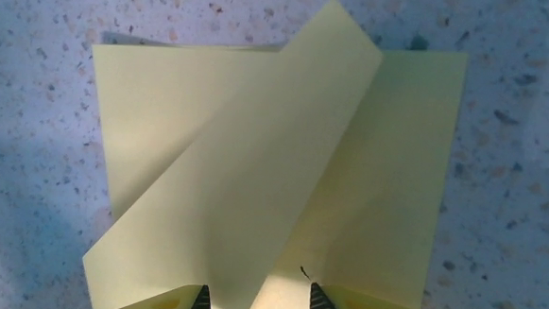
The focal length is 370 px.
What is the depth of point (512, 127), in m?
0.069
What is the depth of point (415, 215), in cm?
8.0
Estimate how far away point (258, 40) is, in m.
0.085
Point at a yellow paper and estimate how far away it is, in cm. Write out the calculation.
Pixel: (364, 232)
Opposite edges: (307, 206), (427, 269)
Apparent size = sqrt((427 - 307)**2 + (269 - 206)**2) = 136 px
Actual size ~ 3.0 cm
Distance = focal length * actual size / apparent size = 370 * 3.0 / 136 = 8.2 cm
